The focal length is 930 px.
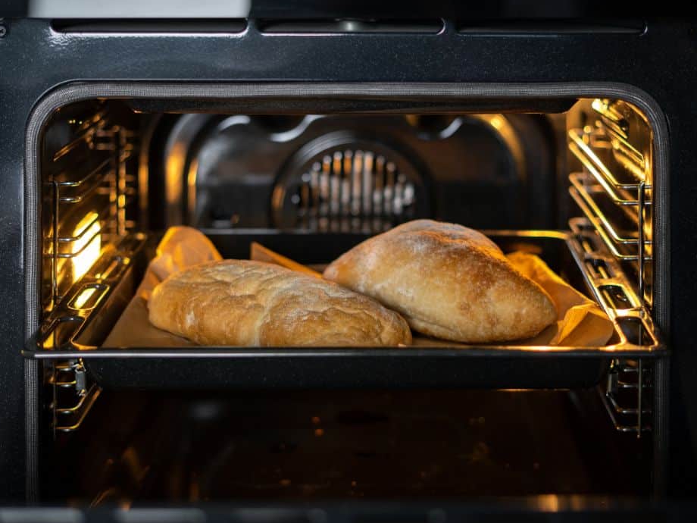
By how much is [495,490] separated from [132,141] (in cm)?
84

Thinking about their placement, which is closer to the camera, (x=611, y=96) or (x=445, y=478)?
(x=611, y=96)

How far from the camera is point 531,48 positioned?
3.38ft

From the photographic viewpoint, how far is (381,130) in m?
1.66

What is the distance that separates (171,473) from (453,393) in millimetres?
538

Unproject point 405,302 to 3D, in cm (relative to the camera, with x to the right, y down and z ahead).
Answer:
(8, 5, 123)

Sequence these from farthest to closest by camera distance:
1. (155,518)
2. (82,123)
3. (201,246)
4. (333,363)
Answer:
(201,246)
(82,123)
(333,363)
(155,518)

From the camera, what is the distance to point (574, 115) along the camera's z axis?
1.57m

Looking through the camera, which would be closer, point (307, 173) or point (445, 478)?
point (445, 478)

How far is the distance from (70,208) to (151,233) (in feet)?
1.11

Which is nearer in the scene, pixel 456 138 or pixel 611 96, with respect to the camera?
pixel 611 96

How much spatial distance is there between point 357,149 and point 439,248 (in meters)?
0.47

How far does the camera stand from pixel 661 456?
3.42 ft

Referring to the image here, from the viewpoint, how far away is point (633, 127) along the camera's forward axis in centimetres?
118

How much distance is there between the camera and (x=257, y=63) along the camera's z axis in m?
1.03

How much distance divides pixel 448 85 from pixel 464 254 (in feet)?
0.90

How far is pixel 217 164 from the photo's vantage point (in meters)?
1.68

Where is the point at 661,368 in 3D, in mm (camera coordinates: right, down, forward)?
(347, 119, 1033)

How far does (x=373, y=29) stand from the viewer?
1.03 m

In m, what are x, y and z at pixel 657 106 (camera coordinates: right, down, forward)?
(0.34, -0.17, 1.03)

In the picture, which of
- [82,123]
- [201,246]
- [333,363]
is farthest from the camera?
[201,246]

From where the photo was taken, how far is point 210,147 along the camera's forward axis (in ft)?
5.51

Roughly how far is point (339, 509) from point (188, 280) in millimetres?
634
